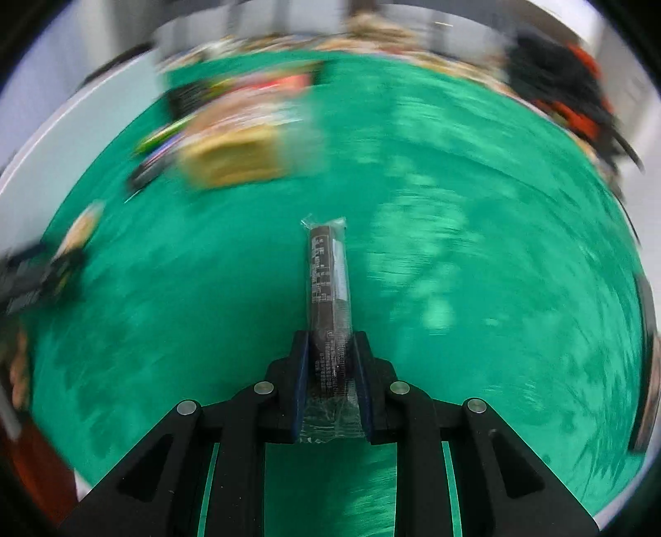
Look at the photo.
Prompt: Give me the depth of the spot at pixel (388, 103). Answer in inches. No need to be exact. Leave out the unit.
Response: 10

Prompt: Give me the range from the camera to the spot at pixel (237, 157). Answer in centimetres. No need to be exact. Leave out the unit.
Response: 16

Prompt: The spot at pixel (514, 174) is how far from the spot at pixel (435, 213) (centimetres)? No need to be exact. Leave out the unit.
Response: 14

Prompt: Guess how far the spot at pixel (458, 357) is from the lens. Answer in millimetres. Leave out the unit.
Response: 128

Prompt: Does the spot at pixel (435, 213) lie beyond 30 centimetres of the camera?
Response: no

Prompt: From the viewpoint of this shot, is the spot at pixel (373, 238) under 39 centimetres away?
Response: yes

